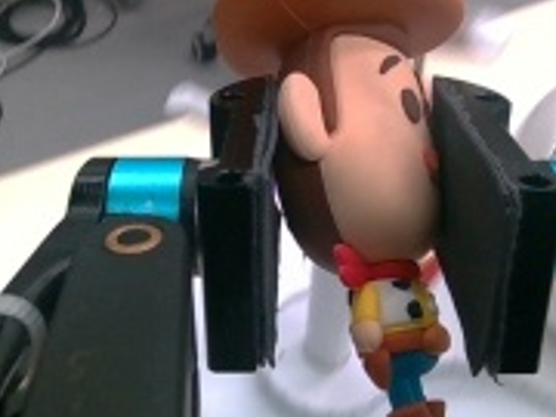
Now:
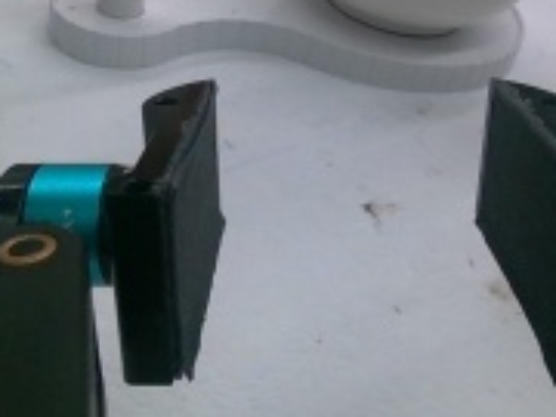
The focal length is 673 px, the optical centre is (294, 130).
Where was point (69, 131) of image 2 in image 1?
out of view
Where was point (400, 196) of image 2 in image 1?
out of view
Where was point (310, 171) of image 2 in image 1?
out of view
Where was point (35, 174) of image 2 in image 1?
on the gripper
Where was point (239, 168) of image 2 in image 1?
out of view
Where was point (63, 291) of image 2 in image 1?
on the gripper
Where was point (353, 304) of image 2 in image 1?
out of view
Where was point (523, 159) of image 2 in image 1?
on the gripper
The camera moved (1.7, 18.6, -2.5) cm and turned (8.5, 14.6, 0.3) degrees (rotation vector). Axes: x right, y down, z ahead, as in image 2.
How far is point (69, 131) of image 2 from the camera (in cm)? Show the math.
Match in image 1: out of view, so can't triangulate
Estimated depth ≈ 24.0 cm
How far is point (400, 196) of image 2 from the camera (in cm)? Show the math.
Match in image 1: out of view, so can't triangulate
Estimated depth ≈ 25.0 cm
